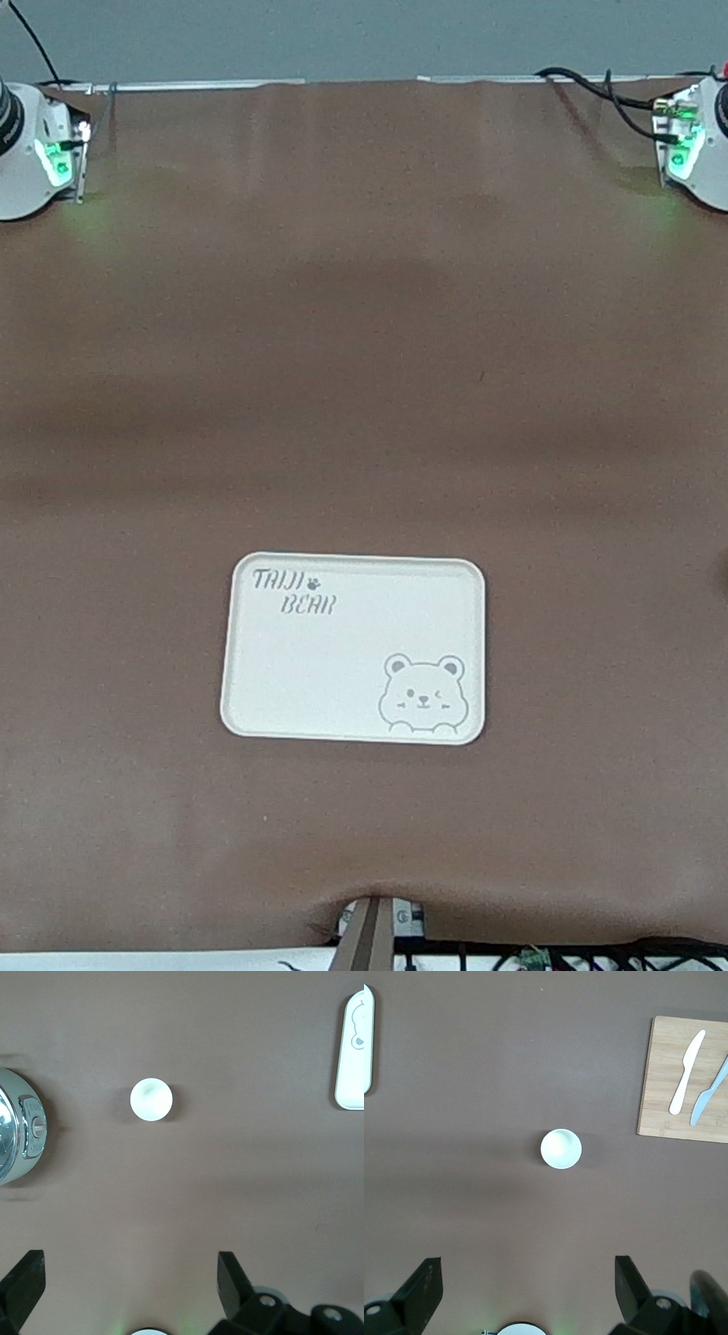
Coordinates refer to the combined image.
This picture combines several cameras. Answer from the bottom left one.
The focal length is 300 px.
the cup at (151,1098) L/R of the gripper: right
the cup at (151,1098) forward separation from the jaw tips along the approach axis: 40.5 cm
